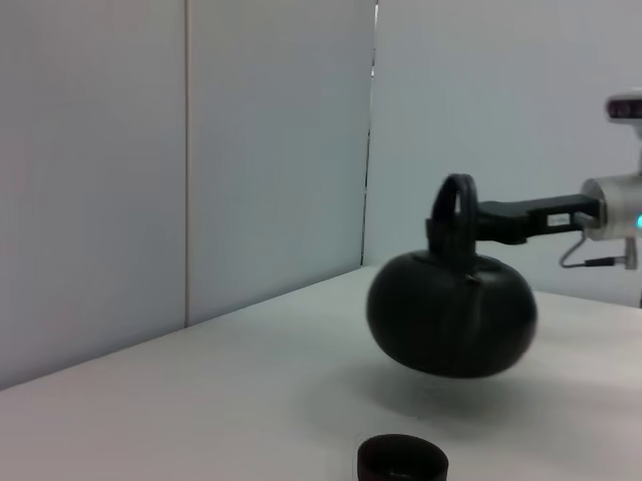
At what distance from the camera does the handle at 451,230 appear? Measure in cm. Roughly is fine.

~42 centimetres

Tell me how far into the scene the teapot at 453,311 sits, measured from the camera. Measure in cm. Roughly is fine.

~40 centimetres

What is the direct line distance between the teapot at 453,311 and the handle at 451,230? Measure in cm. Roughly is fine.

~6 centimetres

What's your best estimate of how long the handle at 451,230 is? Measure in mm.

~62 millimetres

